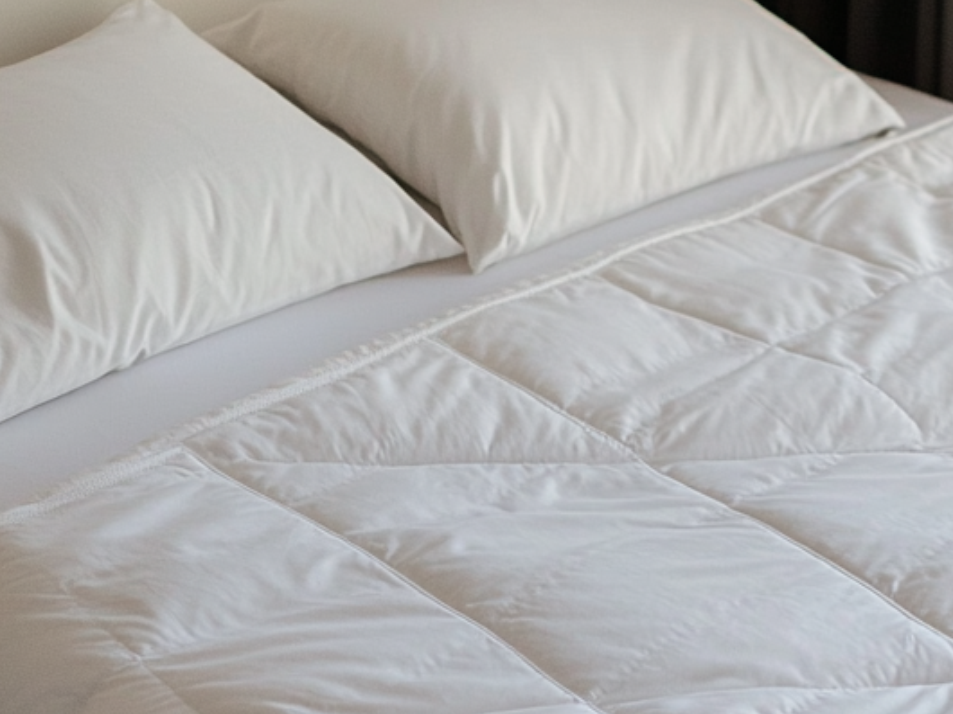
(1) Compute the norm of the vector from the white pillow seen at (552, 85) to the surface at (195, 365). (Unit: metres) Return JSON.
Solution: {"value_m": 0.50}
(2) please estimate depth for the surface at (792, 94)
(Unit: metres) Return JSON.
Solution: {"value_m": 3.04}
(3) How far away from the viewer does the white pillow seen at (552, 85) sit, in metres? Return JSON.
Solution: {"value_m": 2.87}
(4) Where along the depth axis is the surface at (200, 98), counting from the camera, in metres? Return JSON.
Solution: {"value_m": 2.69}
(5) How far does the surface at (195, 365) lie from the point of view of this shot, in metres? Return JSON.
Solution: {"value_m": 2.56}
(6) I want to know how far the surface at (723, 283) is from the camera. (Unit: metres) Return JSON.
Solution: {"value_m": 2.65}
